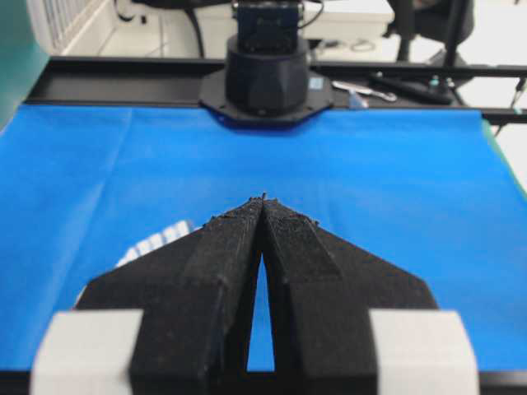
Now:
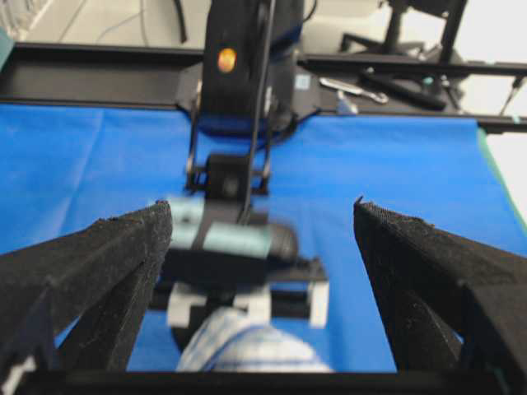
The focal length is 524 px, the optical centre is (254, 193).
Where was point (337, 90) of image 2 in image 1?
[348, 91]
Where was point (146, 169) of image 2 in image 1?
[172, 155]
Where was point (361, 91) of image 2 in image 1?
[371, 92]
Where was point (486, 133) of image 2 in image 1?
[490, 124]
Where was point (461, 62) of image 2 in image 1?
[465, 66]
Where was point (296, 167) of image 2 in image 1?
[311, 153]
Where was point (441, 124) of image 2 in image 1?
[447, 116]
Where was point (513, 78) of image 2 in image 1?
[516, 80]
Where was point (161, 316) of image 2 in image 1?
hidden
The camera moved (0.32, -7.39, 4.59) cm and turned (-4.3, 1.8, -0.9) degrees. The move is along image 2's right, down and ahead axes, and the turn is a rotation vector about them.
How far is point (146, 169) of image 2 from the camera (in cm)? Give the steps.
Match in image 1: (172, 155)
Lens distortion: small
With the camera's turn undone = (172, 155) rotated by (4.3, -1.8, 0.9) degrees = (155, 113)
Parallax in y = 113 − 169 = -56 px
Pixels from centre = 113 − 193 = -80 px
Depth = (focal length × move down − pixels from centre × move ahead) / parallax = (524 × (-7.39) − (-80) × 4.59) / (-56) = (-3872.36 − (-367.2)) / (-56) = -3505.16 / (-56) = 62.6 cm
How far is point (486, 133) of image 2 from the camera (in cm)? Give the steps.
Match in image 1: (490, 124)
Lens distortion: small
With the camera's turn undone = (490, 124) rotated by (4.3, -1.8, 0.9) degrees = (475, 88)
Parallax in y = 88 − 133 = -45 px
Pixels from centre = 88 − 193 = -105 px
Depth = (focal length × move down − pixels from centre × move ahead) / parallax = (524 × (-7.39) − (-105) × 4.59) / (-45) = (-3872.36 − (-481.95)) / (-45) = -3390.41 / (-45) = 75.3 cm
